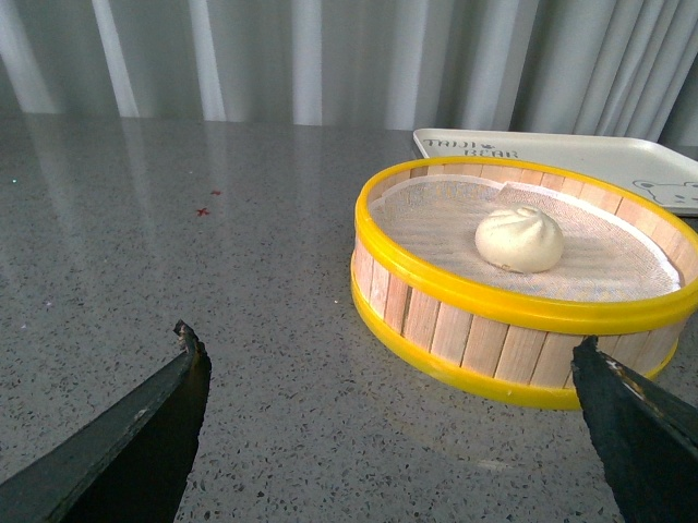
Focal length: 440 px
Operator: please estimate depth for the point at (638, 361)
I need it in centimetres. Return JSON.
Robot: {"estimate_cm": 22.5}
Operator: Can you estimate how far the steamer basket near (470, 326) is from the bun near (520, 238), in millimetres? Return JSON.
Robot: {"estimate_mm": 96}
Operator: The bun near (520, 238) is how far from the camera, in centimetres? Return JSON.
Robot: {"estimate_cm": 28.5}
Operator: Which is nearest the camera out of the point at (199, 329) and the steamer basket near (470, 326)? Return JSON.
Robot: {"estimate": "steamer basket near (470, 326)"}
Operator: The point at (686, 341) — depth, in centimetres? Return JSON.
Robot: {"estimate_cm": 29.3}
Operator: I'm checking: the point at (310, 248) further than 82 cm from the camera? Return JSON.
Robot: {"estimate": false}
